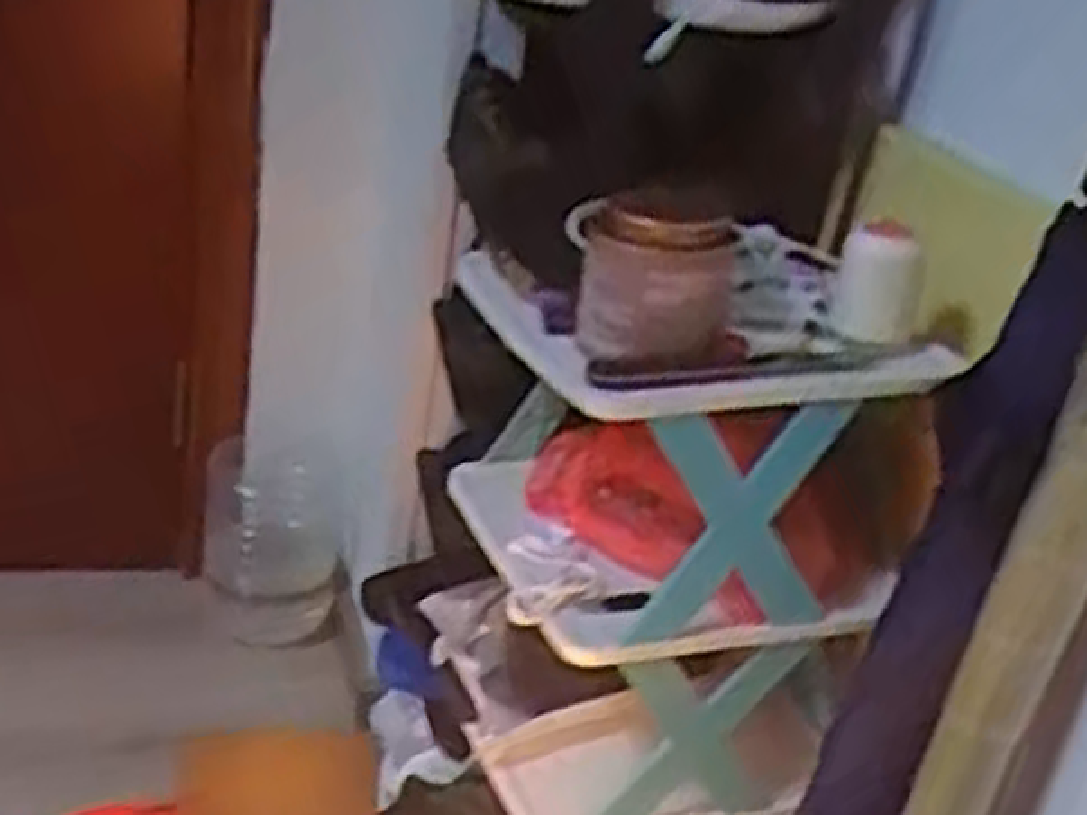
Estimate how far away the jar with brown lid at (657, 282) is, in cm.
85.0
